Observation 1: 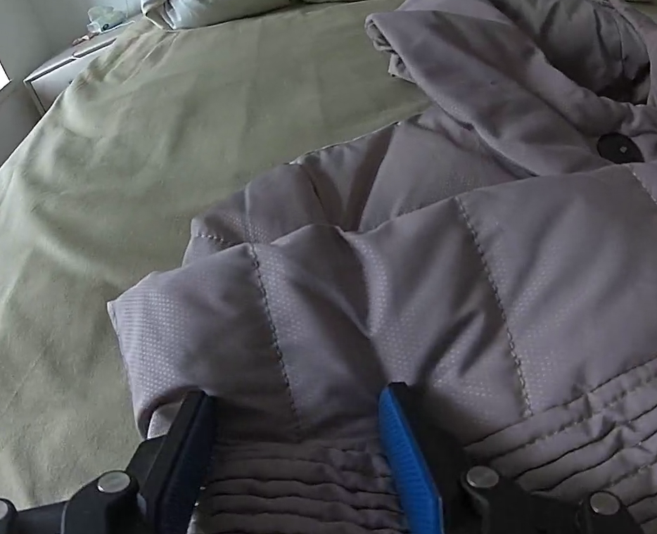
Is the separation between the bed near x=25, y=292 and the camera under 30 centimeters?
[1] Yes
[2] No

1

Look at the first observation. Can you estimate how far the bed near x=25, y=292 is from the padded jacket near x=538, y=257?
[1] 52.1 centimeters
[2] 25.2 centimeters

2

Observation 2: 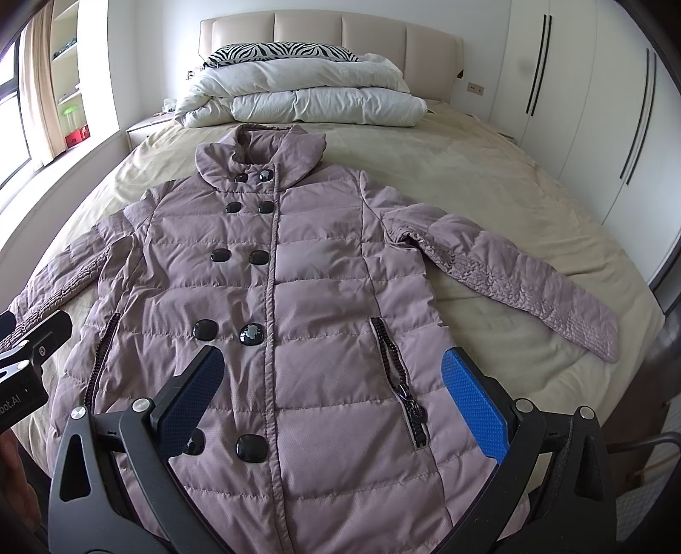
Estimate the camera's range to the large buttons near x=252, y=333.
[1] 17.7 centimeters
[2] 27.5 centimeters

2

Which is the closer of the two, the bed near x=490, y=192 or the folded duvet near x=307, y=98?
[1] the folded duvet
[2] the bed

2

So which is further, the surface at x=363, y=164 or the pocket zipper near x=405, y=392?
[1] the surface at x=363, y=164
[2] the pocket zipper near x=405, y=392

1

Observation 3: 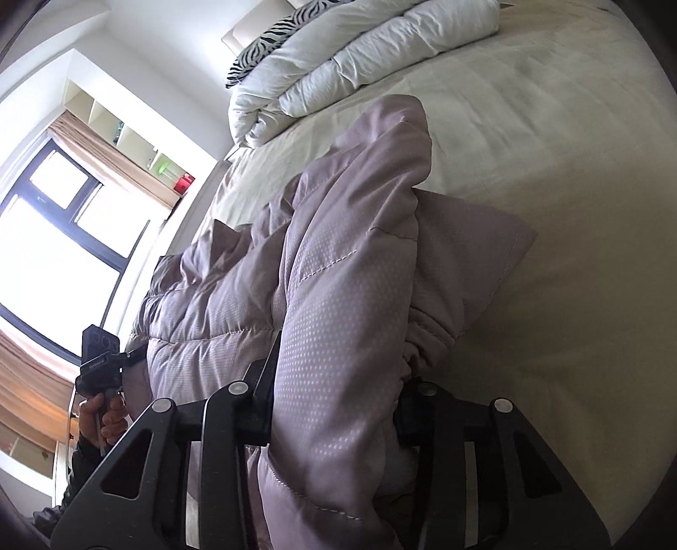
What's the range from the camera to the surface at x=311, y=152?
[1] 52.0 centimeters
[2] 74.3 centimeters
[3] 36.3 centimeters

1

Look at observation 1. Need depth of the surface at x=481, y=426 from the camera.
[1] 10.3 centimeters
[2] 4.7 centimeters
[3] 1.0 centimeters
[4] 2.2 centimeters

1

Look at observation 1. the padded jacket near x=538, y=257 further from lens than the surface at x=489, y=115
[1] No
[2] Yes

1

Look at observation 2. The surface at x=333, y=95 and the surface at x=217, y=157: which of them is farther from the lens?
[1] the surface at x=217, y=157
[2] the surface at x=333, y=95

2

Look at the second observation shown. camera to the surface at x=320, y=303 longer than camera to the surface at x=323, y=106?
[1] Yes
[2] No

2

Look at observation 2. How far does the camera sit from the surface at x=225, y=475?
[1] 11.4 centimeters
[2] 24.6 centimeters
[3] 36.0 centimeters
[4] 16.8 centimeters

4

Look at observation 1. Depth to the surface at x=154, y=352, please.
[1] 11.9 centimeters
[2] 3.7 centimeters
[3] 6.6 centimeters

1

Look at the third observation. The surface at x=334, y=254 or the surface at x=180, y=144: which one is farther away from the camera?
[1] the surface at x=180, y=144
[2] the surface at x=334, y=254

1

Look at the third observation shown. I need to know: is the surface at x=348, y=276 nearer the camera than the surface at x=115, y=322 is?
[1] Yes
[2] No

1

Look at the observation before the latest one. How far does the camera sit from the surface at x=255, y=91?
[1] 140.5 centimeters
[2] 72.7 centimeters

2

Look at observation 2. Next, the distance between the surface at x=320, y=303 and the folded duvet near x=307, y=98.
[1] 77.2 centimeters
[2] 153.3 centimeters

1

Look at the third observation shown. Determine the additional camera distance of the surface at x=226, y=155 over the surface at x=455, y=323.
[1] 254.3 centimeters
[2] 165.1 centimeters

2

